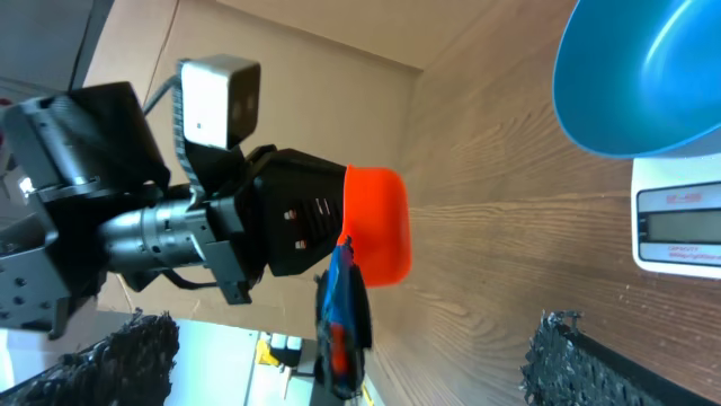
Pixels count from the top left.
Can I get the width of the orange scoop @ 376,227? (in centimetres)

About 3.1 centimetres.

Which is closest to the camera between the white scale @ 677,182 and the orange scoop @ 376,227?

Going with the orange scoop.

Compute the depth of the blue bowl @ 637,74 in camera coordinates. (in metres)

Looks like 0.285 metres.

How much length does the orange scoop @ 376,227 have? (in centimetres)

Approximately 5.7 centimetres.

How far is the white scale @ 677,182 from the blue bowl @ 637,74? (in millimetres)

Somewhere around 89 millimetres.

